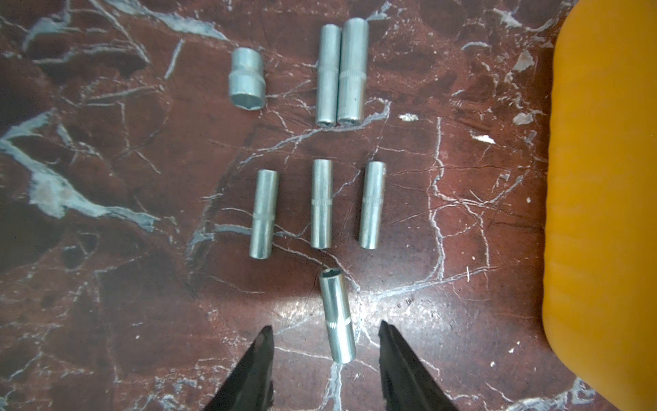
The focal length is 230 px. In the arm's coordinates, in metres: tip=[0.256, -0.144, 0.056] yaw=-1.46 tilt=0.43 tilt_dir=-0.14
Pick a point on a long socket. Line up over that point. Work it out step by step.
Long socket: pixel (332, 277)
Going straight down, the gripper lands at: (321, 298)
Offset right in the picture ≈ 0.006 m
Offset up in the picture ≈ 0.011 m
Picture right, in the arm's axes = (cos(yaw), sin(yaw)) = (cos(-1.46), sin(-1.46)) = (0.111, -0.994)
Picture up, in the arm's axes = (-sin(yaw), cos(yaw)) = (0.994, 0.111)
Move = offset right × picture right + offset up × picture up = 0.006 × (0.111, -0.994) + 0.011 × (0.994, 0.111) = (0.012, -0.005) m
New position = tip + move = (0.256, -0.144) + (0.012, -0.005) = (0.268, -0.149) m
Distance to move = √(0.012² + (-0.005)²) = 0.013 m
Lined up already (within 0.02 m)? 0.013 < 0.02, so yes
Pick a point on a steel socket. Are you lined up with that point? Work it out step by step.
Steel socket: pixel (357, 29)
Going straight down, the gripper lands at: (321, 298)
Offset right in the picture ≈ 0.020 m
Offset up in the picture ≈ 0.134 m
Picture right, in the arm's axes = (cos(yaw), sin(yaw)) = (cos(-1.46), sin(-1.46)) = (0.111, -0.994)
Picture up, in the arm's axes = (-sin(yaw), cos(yaw)) = (0.994, 0.111)
Move = offset right × picture right + offset up × picture up = 0.020 × (0.111, -0.994) + 0.134 × (0.994, 0.111) = (0.135, -0.005) m
New position = tip + move = (0.256, -0.144) + (0.135, -0.005) = (0.391, -0.149) m
Distance to move = √(0.135² + (-0.005)²) = 0.135 m
Lined up (within 0.02 m)? 0.135 ≥ 0.02, so no
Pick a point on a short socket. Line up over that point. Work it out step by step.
Short socket: pixel (247, 72)
Going straight down, the gripper lands at: (321, 298)
Offset right in the picture ≈ -0.036 m
Offset up in the picture ≈ 0.111 m
Picture right, in the arm's axes = (cos(yaw), sin(yaw)) = (cos(-1.46), sin(-1.46)) = (0.111, -0.994)
Picture up, in the arm's axes = (-sin(yaw), cos(yaw)) = (0.994, 0.111)
Move = offset right × picture right + offset up × picture up = -0.036 × (0.111, -0.994) + 0.111 × (0.994, 0.111) = (0.106, 0.048) m
New position = tip + move = (0.256, -0.144) + (0.106, 0.048) = (0.362, -0.096) m
Distance to move = √(0.106² + 0.048²) = 0.116 m
Lined up already (within 0.02 m)? 0.116 ≥ 0.02, so no
